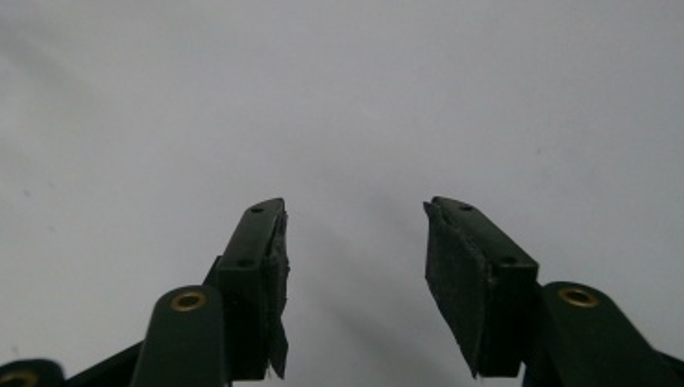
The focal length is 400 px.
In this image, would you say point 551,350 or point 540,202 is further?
point 540,202

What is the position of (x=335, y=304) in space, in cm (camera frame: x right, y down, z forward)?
(-0.2, 3.9, 14.1)

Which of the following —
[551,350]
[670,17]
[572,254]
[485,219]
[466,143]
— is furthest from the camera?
[670,17]

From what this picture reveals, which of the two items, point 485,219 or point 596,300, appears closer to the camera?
point 596,300

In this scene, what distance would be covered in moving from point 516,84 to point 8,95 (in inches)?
9.46

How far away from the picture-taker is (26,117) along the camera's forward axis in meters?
0.175

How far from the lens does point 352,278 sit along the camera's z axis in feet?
0.481

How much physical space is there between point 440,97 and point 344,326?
11.4cm

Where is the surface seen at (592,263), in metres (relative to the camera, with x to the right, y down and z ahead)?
(0.093, 0.026, 0.153)

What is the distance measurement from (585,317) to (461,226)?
2.8 centimetres

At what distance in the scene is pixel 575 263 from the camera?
15.2cm

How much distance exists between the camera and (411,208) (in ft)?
0.530

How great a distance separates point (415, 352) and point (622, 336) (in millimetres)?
83

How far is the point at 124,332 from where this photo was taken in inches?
5.26

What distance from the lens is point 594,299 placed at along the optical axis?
0.069m

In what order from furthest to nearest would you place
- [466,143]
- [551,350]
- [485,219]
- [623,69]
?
[623,69]
[466,143]
[485,219]
[551,350]

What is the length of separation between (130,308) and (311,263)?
0.066 metres

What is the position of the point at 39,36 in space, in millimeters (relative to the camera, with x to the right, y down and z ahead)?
(-155, -81, 199)

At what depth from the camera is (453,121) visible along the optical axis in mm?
184

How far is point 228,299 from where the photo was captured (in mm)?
70

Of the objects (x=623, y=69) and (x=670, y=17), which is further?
(x=670, y=17)

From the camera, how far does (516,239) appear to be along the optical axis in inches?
6.13

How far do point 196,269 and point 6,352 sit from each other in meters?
0.067
